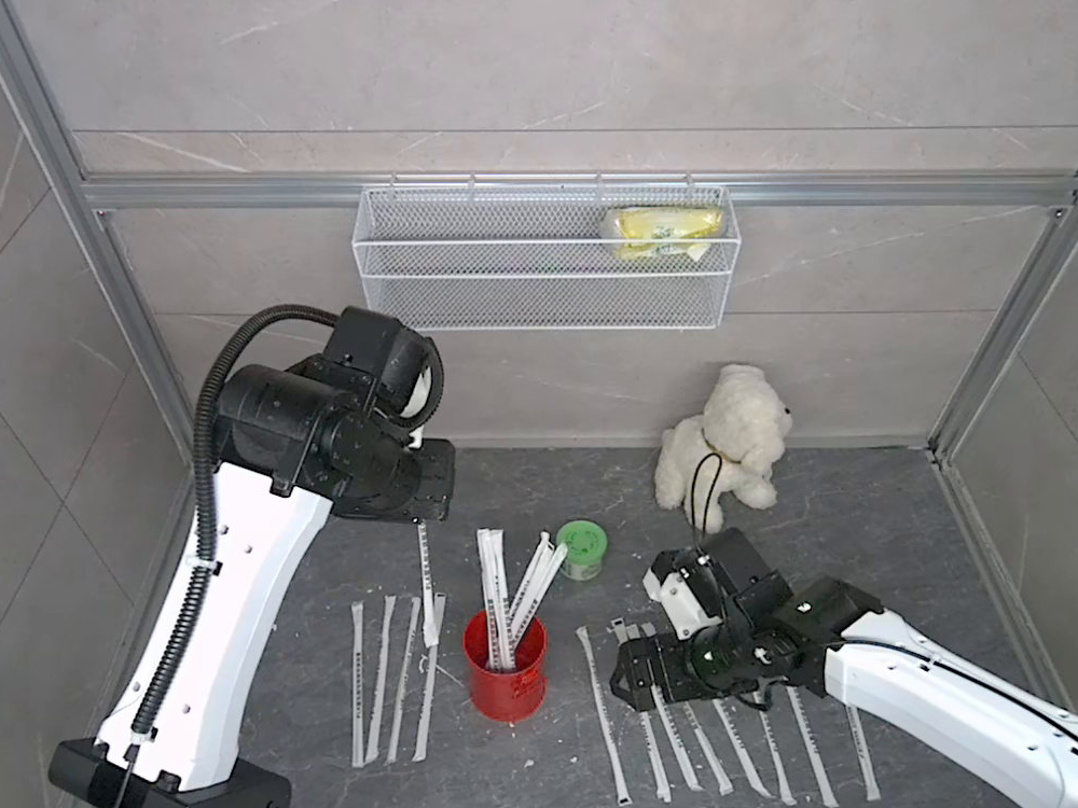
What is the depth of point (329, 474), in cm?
46.8
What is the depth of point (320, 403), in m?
0.45
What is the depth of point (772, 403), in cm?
100.3
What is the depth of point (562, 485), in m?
1.19
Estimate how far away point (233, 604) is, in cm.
43.8
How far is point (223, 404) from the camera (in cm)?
45.7
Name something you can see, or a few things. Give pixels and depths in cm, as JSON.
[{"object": "wrapped white straw eleventh", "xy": [386, 635], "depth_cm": 100.8}, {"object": "green lid jar", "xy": [586, 541], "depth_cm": 105.1}, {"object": "white plush dog toy", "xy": [742, 426], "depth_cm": 99.3}]
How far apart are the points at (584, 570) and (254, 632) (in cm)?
63.7
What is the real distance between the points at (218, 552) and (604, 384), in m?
0.82
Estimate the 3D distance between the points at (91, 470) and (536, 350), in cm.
61.2
